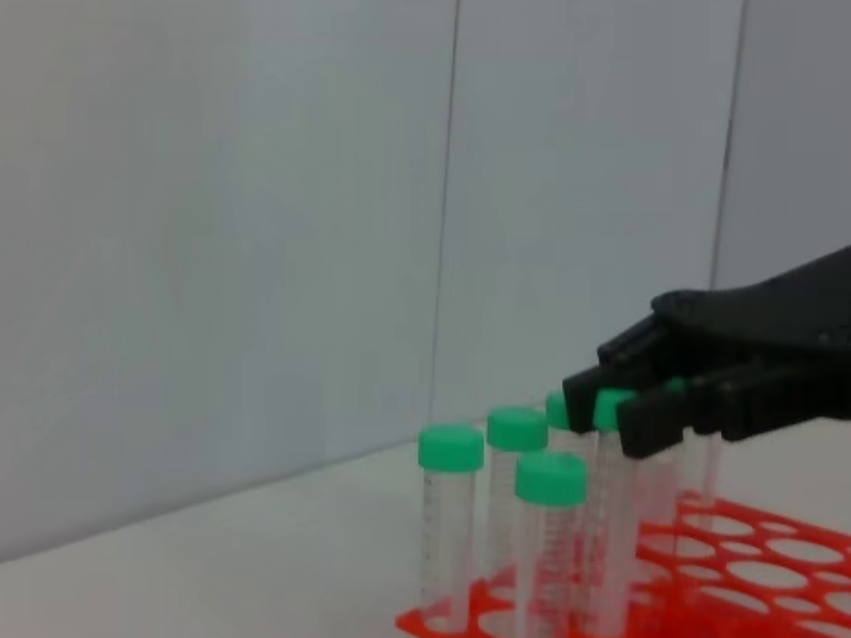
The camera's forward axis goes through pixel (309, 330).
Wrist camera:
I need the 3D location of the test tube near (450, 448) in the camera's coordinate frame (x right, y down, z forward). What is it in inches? 1.8, 1.5, 13.8
